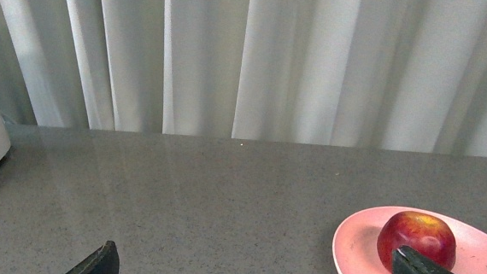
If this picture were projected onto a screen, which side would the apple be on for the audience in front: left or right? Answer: right
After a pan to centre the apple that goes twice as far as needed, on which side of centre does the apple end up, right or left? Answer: left
